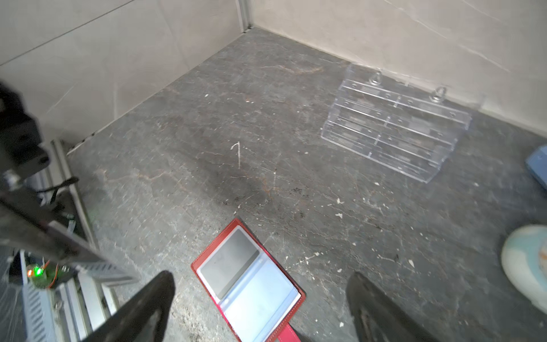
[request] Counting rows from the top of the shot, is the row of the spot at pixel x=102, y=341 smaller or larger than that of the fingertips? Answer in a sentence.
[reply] The row number is larger for the spot at pixel x=102, y=341.
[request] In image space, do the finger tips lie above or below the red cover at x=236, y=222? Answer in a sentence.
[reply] The finger tips appear below the red cover at x=236, y=222 in the 2D image.
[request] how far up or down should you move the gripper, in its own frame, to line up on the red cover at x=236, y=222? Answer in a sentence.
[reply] Shift 14.2 centimetres down.
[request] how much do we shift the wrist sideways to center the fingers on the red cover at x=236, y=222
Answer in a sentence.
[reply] My estimate is 4.2 centimetres left.
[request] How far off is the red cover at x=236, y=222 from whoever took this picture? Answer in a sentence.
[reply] Its depth is about 33.8 centimetres.
